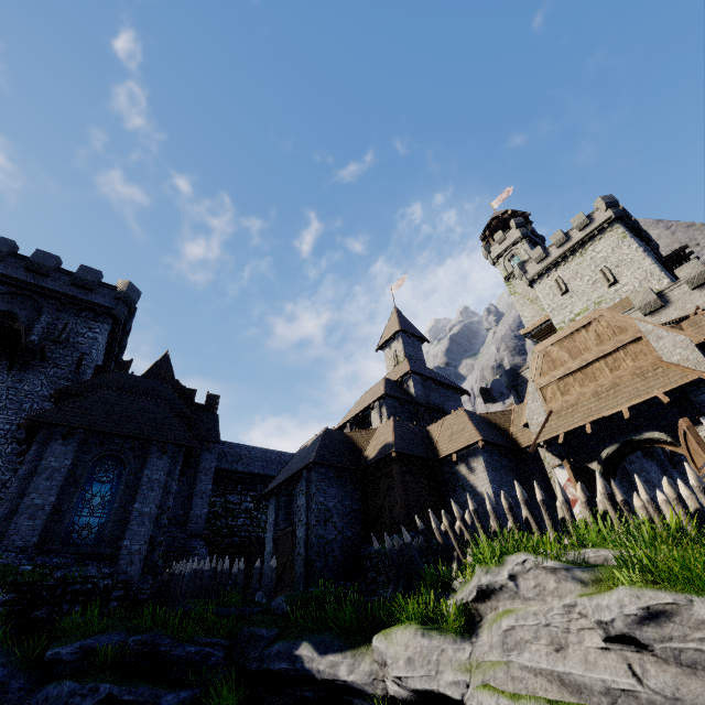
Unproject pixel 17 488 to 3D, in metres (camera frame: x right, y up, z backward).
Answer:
(-13.31, -5.40, -13.98)

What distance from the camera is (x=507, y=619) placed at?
661 cm

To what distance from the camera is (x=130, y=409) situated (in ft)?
61.1

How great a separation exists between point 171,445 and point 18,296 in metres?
16.1

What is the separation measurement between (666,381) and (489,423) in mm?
10120

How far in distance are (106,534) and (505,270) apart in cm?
5018

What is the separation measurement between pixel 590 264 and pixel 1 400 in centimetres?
4880

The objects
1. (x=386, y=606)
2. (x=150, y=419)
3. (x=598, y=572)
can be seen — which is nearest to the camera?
(x=598, y=572)

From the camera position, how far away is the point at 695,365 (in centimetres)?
1159

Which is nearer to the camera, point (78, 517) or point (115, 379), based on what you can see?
point (78, 517)

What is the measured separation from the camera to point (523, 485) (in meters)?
18.0

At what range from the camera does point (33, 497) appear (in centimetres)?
1398

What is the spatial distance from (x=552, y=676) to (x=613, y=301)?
1444 inches

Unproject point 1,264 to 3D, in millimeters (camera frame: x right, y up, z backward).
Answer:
(-22892, 5714, -23000)

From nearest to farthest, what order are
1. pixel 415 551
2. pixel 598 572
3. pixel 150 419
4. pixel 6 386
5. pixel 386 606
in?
pixel 598 572, pixel 386 606, pixel 415 551, pixel 150 419, pixel 6 386

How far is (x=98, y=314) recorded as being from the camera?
2506 centimetres

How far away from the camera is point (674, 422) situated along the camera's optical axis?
464 inches

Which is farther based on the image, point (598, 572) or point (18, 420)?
point (18, 420)

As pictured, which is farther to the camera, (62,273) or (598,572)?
(62,273)

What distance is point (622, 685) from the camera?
511cm

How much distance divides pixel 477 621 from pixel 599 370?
1103 centimetres

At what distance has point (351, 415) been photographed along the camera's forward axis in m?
27.8

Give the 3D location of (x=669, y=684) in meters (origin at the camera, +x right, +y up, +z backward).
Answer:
(4.33, -4.54, -4.82)
